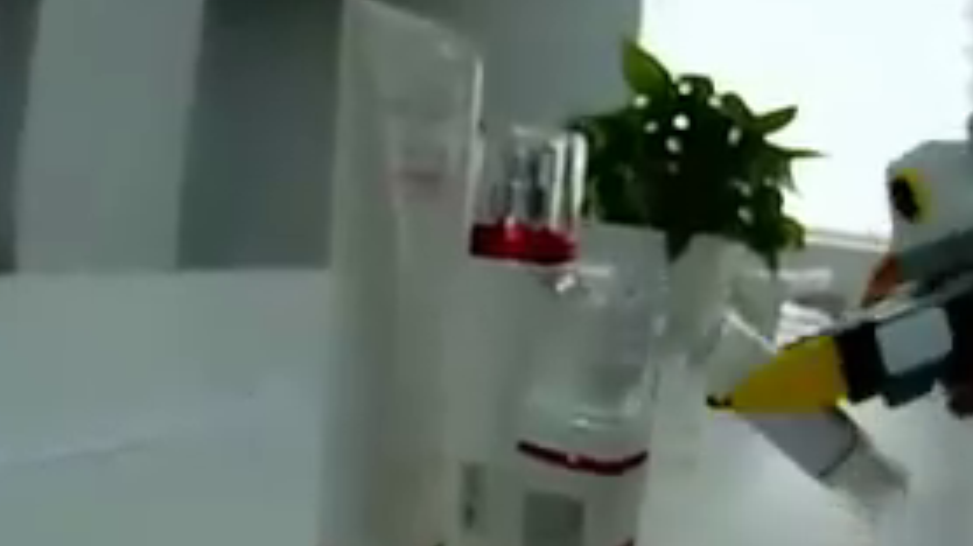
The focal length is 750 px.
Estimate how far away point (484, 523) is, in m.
0.27
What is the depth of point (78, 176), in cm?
240.0
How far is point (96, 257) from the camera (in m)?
2.50
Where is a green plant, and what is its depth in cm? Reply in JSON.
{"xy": [687, 162], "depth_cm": 90.1}
